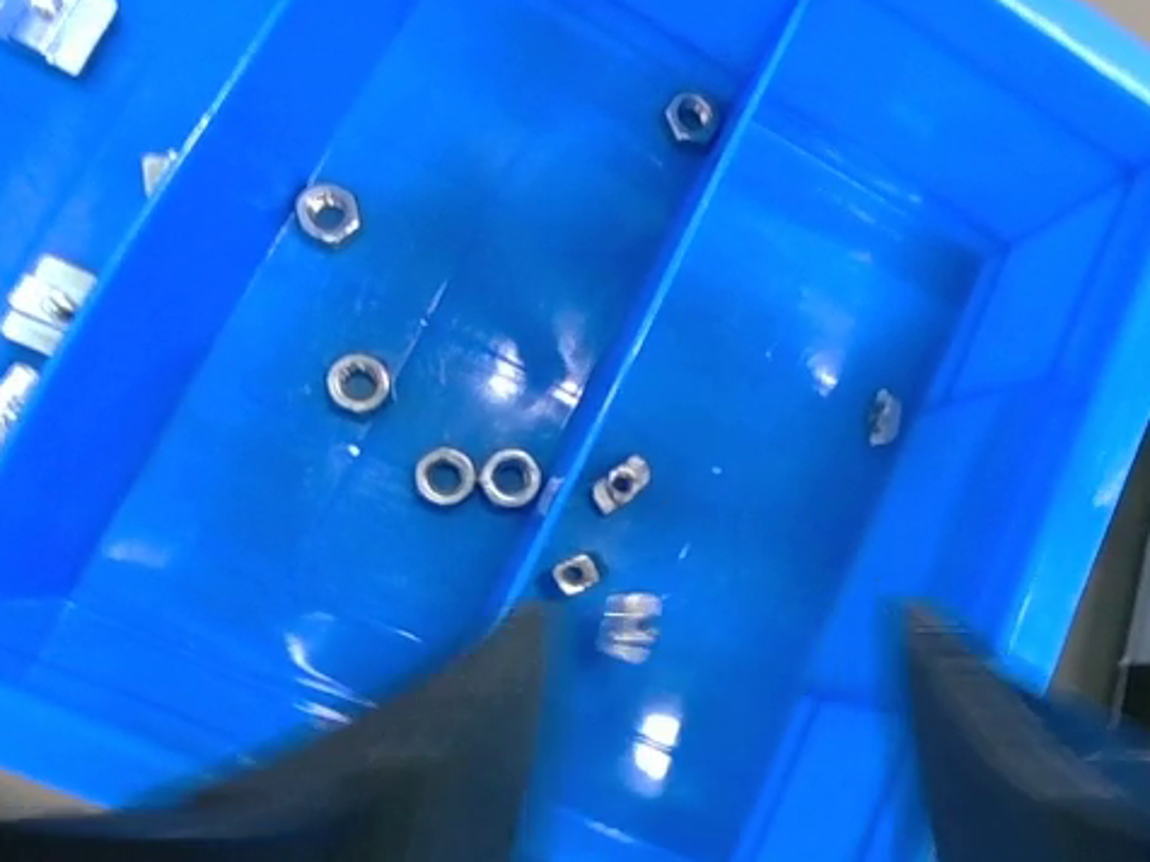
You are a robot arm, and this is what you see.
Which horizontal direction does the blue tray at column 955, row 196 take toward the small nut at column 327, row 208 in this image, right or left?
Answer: left
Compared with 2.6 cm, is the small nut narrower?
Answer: yes
